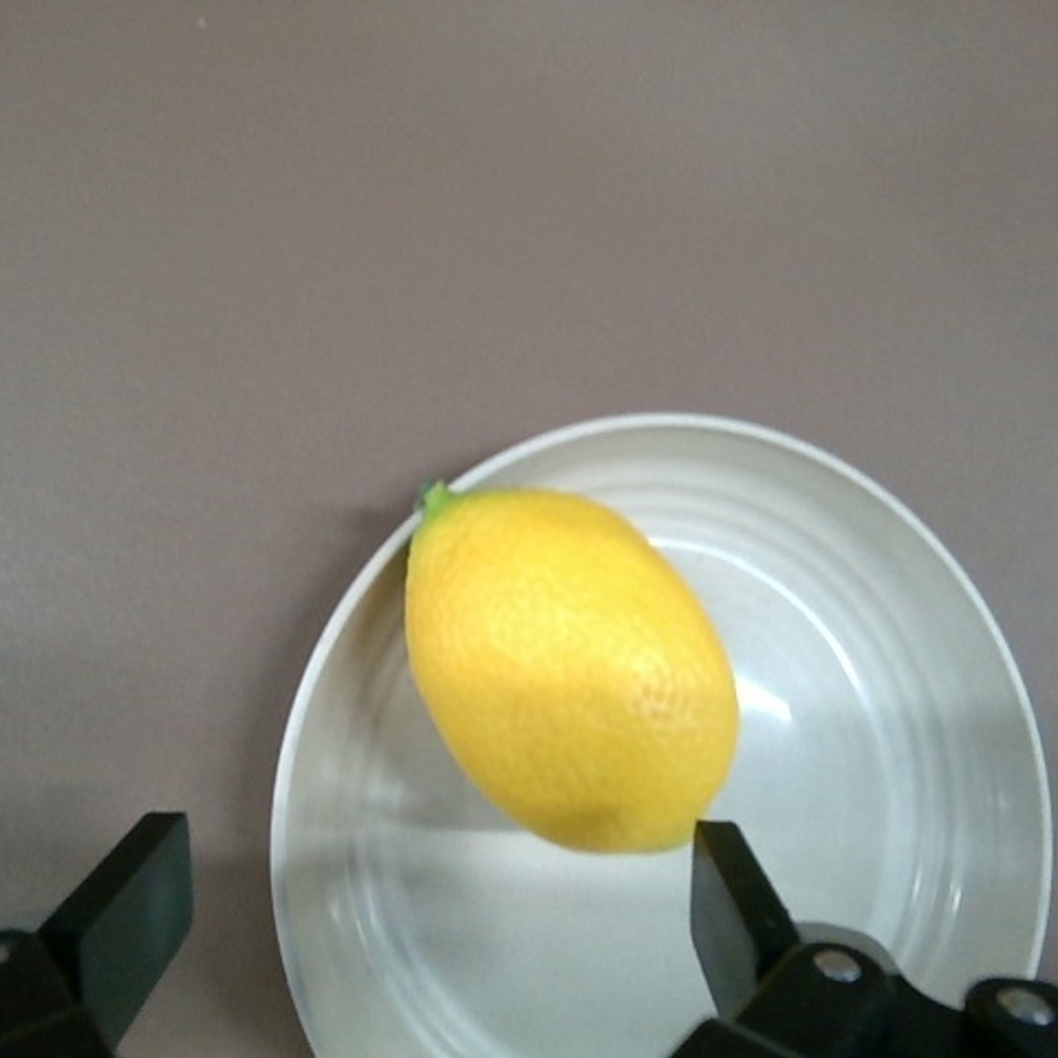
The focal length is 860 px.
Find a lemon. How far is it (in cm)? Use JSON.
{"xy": [567, 668], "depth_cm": 15.3}
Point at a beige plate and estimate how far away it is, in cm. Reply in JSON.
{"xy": [887, 880], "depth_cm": 21.8}
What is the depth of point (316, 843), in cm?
18.3
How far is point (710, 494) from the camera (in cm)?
22.1
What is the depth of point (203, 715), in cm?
19.7
